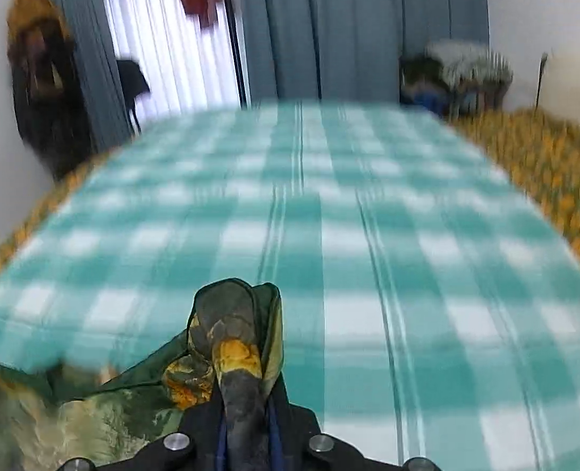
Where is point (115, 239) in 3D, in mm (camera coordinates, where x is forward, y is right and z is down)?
(575, -336, -1)

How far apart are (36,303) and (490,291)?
0.741 meters

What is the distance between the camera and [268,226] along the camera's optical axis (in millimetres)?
578

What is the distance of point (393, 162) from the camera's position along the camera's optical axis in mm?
846

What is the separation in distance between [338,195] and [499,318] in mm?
402

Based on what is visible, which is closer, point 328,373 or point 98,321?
point 328,373

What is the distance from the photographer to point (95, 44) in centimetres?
183.7

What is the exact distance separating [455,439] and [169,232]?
553 mm

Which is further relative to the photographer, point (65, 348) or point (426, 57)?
point (426, 57)

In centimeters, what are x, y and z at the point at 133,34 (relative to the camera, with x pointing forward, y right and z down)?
(292.6, -163.7, -240.7)

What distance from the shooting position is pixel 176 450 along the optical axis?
0.204 feet

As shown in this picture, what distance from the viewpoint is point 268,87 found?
2.111 metres

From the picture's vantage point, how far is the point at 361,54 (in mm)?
1864

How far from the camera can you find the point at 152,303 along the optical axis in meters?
0.428

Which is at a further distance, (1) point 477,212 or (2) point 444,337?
(1) point 477,212

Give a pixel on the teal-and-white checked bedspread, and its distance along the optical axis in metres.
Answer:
(412, 270), 0.476 metres

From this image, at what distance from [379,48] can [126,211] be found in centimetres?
189.7

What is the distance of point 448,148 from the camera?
96.3 cm
